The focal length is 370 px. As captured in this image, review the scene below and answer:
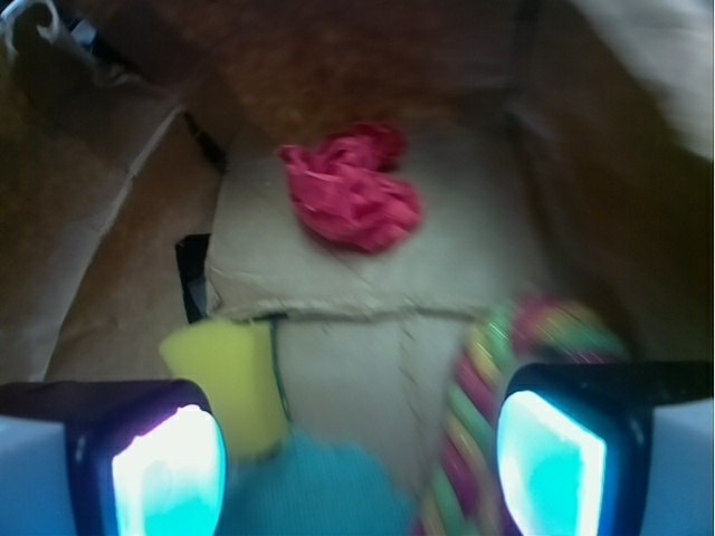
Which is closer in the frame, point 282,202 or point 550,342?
point 550,342

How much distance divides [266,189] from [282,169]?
14 mm

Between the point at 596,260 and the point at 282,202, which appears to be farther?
the point at 282,202

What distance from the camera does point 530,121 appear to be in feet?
0.469

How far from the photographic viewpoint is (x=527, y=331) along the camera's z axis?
0.126 meters

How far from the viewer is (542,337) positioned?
122 mm

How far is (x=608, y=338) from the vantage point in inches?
4.48

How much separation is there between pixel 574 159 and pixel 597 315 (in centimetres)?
5.4

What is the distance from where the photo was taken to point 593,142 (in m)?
0.107

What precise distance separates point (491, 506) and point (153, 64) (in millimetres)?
191

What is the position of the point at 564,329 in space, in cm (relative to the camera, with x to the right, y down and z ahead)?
(7.5, 1.9, 12.0)

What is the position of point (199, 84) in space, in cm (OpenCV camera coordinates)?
(-5.9, -8.0, 15.1)

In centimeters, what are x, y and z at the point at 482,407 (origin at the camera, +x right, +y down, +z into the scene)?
(4.9, 4.6, 12.6)

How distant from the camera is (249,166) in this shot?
0.657 ft

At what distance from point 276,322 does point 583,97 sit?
139 mm

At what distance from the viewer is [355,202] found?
15.0 centimetres

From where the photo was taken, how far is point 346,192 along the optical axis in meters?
0.148

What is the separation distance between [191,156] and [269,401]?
0.119m

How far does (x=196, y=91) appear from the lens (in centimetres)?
15.3

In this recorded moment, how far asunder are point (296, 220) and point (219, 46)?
81mm

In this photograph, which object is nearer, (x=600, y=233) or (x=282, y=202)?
(x=600, y=233)
